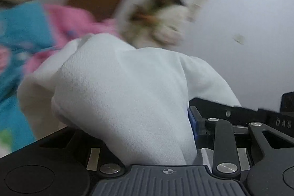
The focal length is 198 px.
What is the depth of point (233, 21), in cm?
206.3
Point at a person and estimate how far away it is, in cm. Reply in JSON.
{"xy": [163, 18], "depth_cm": 152.1}
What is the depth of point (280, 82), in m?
1.980
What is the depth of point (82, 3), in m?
2.326
